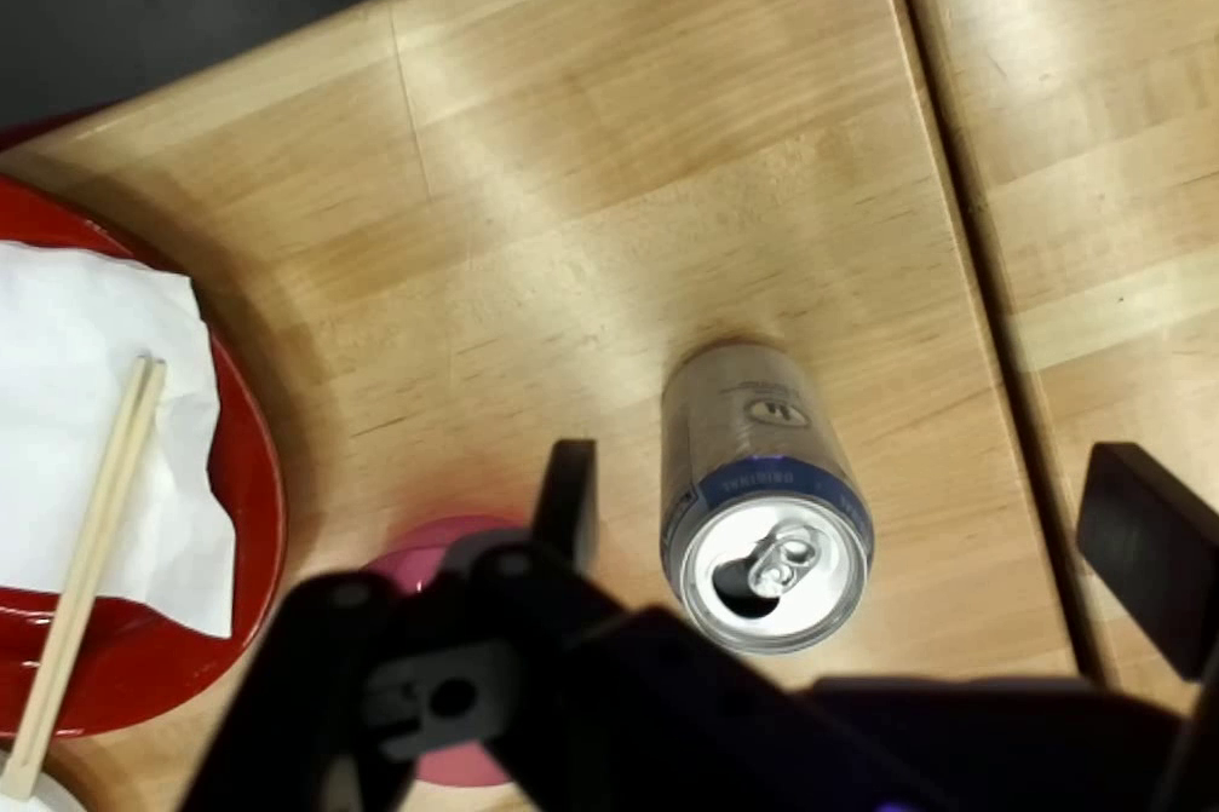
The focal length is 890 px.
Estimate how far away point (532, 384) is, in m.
0.361
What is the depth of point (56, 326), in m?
0.338
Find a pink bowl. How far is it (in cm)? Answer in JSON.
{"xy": [414, 560], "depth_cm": 38.2}
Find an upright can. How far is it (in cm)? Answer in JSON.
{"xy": [743, 432], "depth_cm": 27.7}
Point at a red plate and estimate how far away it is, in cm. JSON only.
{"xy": [252, 473], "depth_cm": 35.1}
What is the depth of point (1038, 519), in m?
0.391
